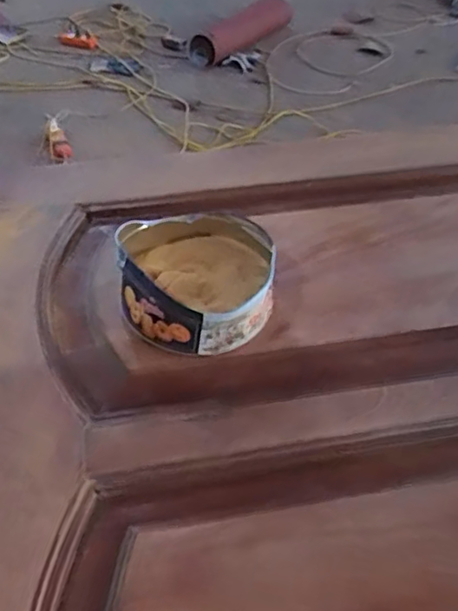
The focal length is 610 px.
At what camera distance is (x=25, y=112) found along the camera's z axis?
2.190 metres

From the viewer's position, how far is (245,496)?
1.575 feet

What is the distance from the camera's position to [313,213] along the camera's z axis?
0.725 meters

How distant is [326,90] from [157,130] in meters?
0.751

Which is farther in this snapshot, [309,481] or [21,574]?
[309,481]

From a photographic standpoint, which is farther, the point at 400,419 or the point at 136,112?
the point at 136,112

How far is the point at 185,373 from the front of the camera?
1.787 ft

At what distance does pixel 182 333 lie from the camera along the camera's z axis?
1.760ft

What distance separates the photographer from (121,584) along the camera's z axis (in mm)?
425

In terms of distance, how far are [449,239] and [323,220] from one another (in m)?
0.139

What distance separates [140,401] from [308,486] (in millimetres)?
156

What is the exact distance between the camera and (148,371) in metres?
0.546

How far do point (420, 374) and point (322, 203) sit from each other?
27.4cm

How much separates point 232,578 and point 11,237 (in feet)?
1.385

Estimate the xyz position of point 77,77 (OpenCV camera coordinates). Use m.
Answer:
(-0.607, -0.915, 2.363)

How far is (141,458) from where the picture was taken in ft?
1.586

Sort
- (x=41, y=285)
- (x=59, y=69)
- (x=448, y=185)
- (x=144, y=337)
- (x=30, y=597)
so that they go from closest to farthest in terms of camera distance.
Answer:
(x=30, y=597), (x=144, y=337), (x=41, y=285), (x=448, y=185), (x=59, y=69)

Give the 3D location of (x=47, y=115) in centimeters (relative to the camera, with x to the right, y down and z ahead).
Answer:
(-66.3, -69.2, 214.7)

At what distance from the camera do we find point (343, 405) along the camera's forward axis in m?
0.525

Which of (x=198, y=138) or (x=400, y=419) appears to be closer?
(x=400, y=419)

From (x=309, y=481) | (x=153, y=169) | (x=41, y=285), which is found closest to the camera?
(x=309, y=481)

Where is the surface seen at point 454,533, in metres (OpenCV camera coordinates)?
(0.162, 0.164, 0.454)

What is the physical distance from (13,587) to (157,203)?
441 mm
